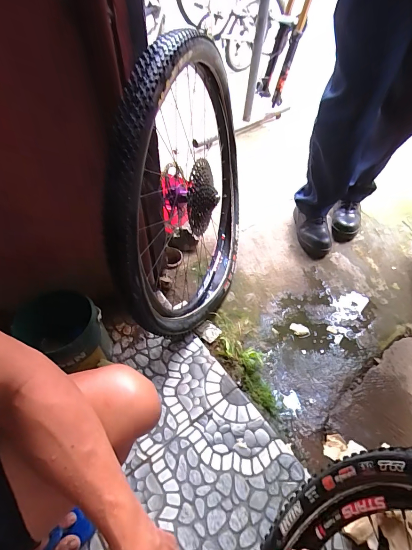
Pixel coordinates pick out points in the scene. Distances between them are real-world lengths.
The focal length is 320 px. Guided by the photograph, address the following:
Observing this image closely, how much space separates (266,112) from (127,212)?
1493 millimetres

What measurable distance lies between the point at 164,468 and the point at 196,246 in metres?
0.674

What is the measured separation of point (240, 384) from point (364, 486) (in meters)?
0.383

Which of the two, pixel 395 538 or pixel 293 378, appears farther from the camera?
pixel 293 378

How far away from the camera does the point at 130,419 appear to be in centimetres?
42.1

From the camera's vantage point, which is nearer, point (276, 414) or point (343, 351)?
point (276, 414)

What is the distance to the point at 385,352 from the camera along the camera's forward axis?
882 millimetres

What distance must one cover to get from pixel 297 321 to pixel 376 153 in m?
0.583

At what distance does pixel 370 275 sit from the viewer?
1082 mm

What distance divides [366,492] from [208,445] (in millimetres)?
357

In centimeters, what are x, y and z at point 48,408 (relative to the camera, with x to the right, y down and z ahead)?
(-16.8, 14.3, 34.0)

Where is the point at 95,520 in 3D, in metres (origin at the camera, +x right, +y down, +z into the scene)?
(-0.117, 0.260, 0.339)

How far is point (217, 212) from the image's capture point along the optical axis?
3.397 ft

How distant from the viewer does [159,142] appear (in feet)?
2.316

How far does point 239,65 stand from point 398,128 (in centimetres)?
183.3

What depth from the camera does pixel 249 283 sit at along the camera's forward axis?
104.9 centimetres

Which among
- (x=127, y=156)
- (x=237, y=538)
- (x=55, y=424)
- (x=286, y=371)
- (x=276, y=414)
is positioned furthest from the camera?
(x=286, y=371)

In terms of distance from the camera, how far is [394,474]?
1.297 ft

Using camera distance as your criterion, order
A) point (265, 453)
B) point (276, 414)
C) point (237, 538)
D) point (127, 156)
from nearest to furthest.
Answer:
1. point (127, 156)
2. point (237, 538)
3. point (265, 453)
4. point (276, 414)

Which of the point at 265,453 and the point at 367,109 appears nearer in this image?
the point at 265,453

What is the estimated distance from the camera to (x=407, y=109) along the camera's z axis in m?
0.892

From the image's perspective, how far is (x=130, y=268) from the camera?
0.555 m

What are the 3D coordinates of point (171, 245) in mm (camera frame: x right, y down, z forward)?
(-119, -105, 1117)
